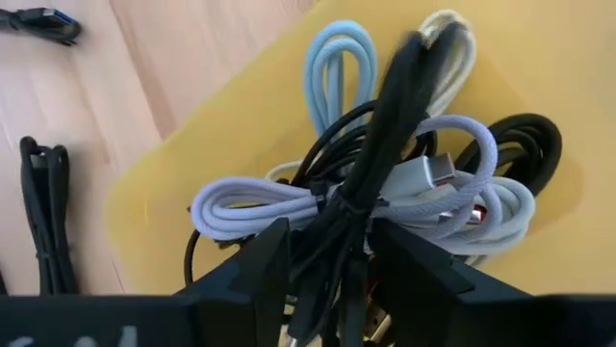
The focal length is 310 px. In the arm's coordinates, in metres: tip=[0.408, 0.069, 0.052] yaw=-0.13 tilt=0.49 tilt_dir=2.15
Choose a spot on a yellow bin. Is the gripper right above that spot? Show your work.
Yellow bin: at (539, 78)
Spot straight below the gripper: (334, 228)
Gap right in the picture ~ 0.080 m
Gap up in the picture ~ 0.062 m
Picture right, in the arm's axes = (cos(yaw), sin(yaw)) = (cos(-0.13), sin(-0.13)) = (0.992, -0.130)
Picture up, in the arm's axes = (-sin(yaw), cos(yaw)) = (0.130, 0.992)
Move = gap right * picture right + gap up * picture up = 0.080 * (0.992, -0.130) + 0.062 * (0.130, 0.992) = (0.087, 0.051) m
Goal = tip + move = (0.408, 0.069) + (0.087, 0.051) = (0.495, 0.120) m
Distance to move = sqrt(0.087**2 + 0.051**2) = 0.101 m
Lined up (within 0.02 m)? 0.101 >= 0.02, so no
